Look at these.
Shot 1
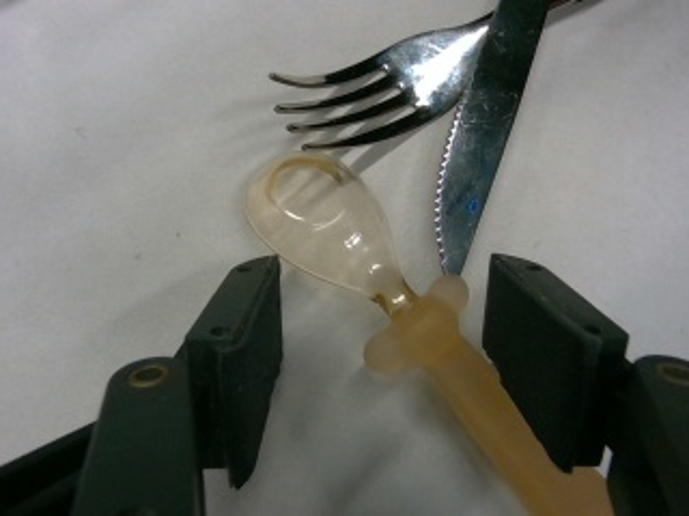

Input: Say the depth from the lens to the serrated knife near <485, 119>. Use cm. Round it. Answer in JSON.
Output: {"result_cm": 12}
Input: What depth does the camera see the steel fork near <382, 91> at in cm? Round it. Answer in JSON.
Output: {"result_cm": 13}
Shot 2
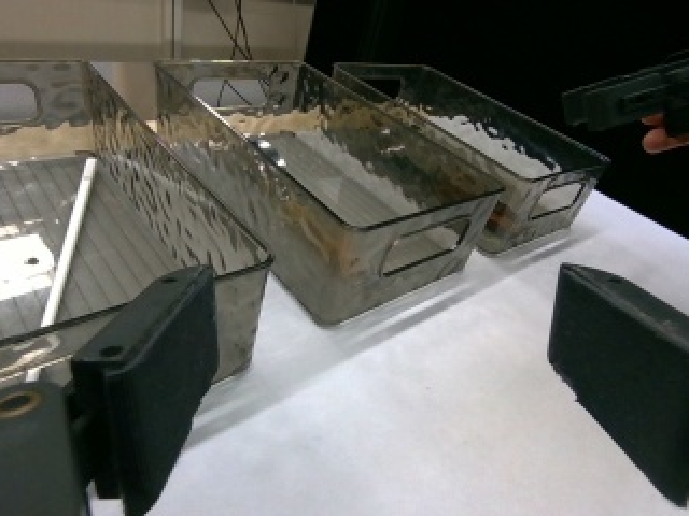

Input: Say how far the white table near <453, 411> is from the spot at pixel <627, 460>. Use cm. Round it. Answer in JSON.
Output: {"result_cm": 10}
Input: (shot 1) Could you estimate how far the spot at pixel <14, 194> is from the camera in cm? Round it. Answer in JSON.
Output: {"result_cm": 11}
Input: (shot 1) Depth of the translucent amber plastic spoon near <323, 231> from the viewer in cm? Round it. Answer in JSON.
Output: {"result_cm": 12}
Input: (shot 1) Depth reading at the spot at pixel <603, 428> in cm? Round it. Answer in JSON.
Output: {"result_cm": 7}
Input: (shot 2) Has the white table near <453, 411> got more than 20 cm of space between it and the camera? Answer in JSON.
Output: {"result": true}
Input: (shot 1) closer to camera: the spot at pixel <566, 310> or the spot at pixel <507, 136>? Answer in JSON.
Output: {"result": "spot at pixel <566, 310>"}
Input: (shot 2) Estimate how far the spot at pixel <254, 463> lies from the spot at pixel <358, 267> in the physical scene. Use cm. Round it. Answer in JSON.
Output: {"result_cm": 11}
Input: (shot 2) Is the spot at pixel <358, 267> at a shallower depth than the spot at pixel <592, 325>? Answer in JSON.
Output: {"result": false}
